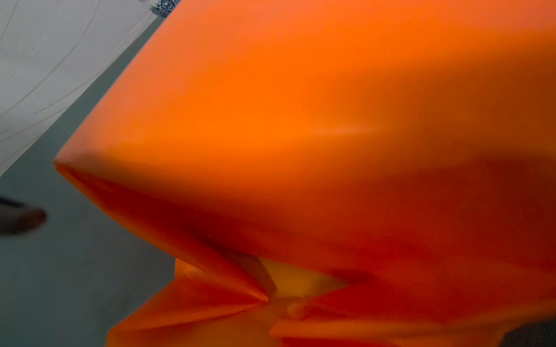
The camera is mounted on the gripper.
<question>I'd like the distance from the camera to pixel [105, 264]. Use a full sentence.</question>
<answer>Measured from the camera, pixel [105, 264] is 0.175 meters away.</answer>
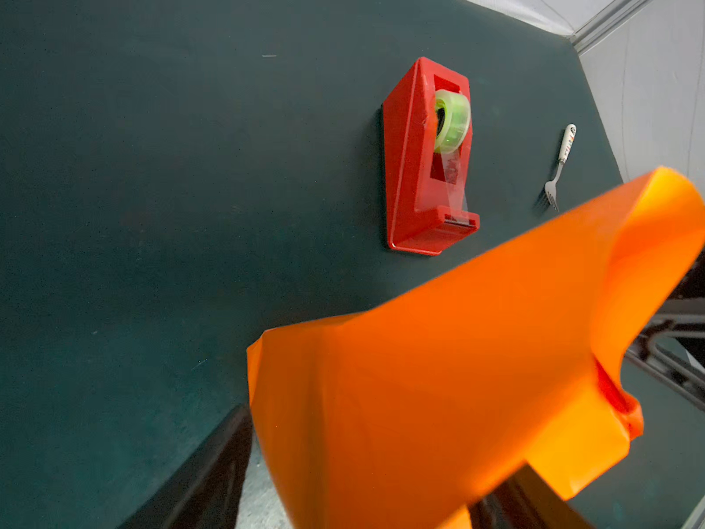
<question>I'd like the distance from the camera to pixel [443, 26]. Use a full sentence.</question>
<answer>Measured from the camera, pixel [443, 26] is 0.386 meters away.</answer>
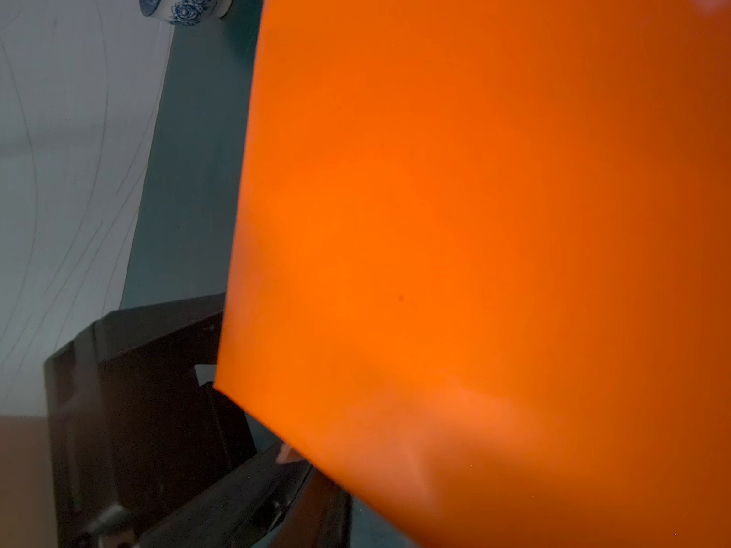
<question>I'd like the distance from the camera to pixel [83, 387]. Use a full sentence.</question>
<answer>Measured from the camera, pixel [83, 387] is 0.128 meters away.</answer>
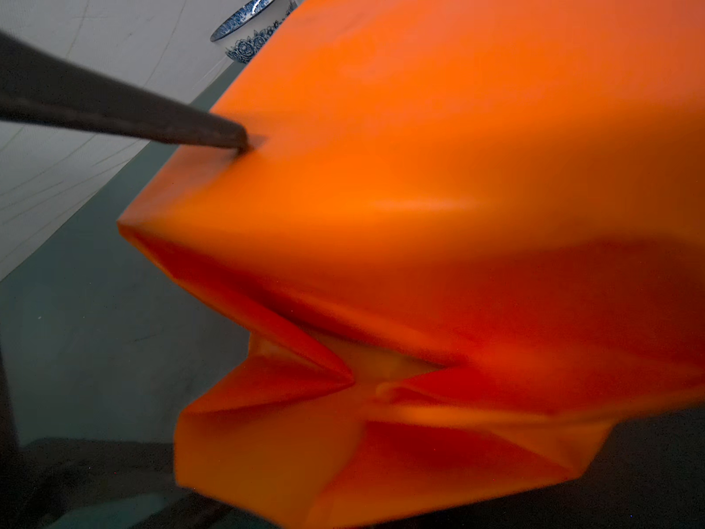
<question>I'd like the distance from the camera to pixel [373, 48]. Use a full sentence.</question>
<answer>Measured from the camera, pixel [373, 48] is 0.086 meters away.</answer>
